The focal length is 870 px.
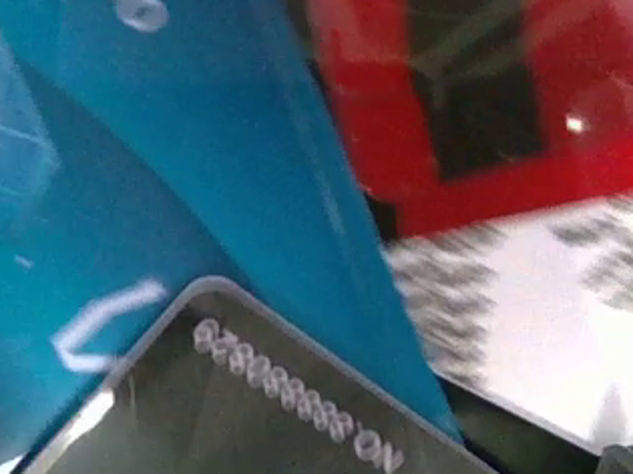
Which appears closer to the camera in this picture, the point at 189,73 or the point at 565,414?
the point at 189,73

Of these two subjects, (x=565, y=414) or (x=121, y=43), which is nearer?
(x=121, y=43)

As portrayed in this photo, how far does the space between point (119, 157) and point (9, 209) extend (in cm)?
1.2

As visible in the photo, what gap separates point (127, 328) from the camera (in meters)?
0.085

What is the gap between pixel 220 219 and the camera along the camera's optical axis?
8.2 cm

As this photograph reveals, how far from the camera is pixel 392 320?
9.0cm

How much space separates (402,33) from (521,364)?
1.49 inches

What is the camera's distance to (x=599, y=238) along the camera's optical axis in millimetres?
90

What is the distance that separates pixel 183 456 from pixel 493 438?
3.3 cm

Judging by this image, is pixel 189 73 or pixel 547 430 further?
pixel 547 430

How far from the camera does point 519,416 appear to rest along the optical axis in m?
0.097

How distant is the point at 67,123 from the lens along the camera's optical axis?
0.076 m

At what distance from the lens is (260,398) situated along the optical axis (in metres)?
0.091

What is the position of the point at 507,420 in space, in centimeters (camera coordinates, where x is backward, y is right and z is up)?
(-9.7, 2.0, -1.9)

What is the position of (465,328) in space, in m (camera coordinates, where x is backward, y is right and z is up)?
(-0.092, 0.015, -0.009)

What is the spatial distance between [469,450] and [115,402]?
3.9 centimetres

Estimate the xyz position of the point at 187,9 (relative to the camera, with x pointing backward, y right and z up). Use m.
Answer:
(-0.074, -0.011, 0.020)

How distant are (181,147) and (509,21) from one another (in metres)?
0.031

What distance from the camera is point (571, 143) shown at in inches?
3.33

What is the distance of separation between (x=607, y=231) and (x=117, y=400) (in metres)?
0.052

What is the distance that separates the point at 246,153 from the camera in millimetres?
80
